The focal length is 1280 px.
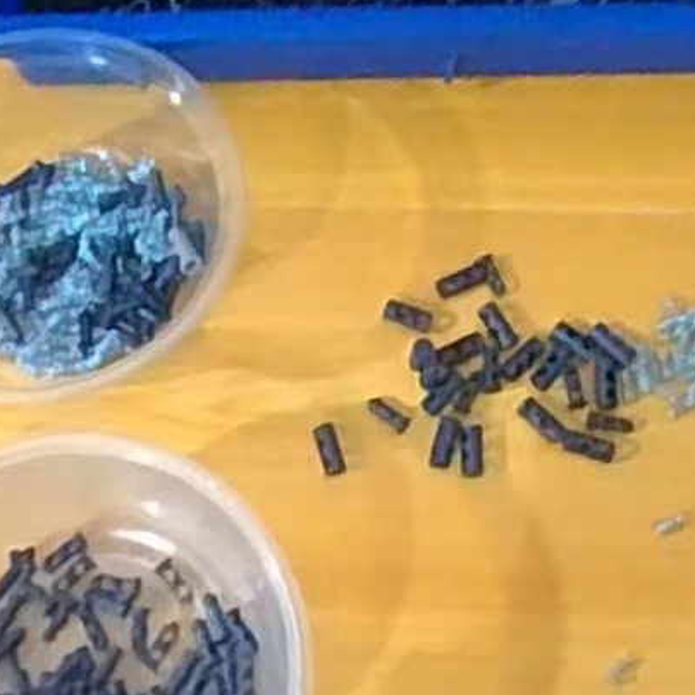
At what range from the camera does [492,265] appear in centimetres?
48.5

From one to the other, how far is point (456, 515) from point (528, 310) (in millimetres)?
82

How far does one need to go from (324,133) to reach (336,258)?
0.186 ft

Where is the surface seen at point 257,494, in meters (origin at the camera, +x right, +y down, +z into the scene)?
(-0.032, 0.052, 0.460)

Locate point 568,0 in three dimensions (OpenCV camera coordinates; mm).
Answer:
(88, -138, 504)

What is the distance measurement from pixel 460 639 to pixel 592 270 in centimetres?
14.6

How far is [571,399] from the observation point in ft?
1.542

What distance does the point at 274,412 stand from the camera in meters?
0.469

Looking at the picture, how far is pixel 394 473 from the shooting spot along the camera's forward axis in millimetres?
462

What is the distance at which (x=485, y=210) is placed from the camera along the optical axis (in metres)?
0.491

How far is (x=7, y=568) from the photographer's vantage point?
0.444m

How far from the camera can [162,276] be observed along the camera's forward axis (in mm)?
470

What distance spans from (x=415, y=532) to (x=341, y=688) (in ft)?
0.193

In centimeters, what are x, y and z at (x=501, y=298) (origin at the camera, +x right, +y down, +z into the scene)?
(5.8, -1.9, 48.1)

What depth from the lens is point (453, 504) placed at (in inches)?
18.02

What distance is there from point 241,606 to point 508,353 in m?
0.133

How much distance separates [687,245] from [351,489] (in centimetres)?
16.1

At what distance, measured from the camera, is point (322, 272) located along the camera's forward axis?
48.6cm
